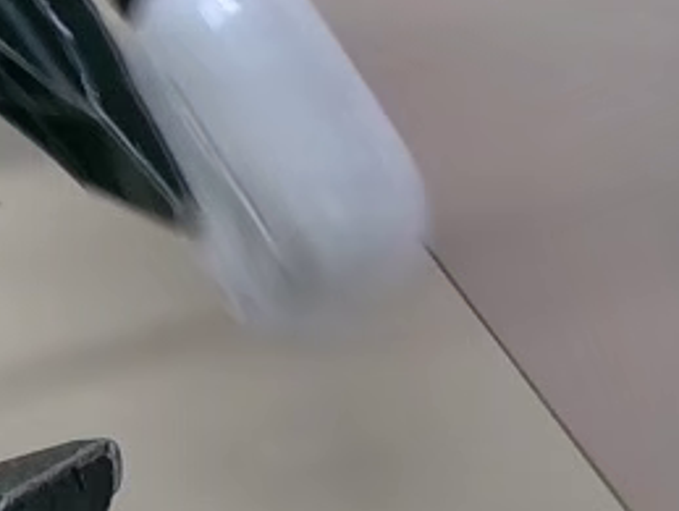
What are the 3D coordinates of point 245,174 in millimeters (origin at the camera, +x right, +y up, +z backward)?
(-12, 10, -134)

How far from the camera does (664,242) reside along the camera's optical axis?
327 millimetres

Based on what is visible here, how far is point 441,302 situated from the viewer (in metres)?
0.287

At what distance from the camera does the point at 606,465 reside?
0.258 metres

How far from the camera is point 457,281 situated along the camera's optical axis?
0.965ft

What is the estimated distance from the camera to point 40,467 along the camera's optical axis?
0.088 m

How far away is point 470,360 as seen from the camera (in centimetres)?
27.4

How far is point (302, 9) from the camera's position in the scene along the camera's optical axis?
146 millimetres

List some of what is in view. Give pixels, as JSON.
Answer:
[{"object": "case", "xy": [276, 129]}]

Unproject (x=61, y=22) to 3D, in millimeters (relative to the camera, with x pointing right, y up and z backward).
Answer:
(-36, 30, -138)

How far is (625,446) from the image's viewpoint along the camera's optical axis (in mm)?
263
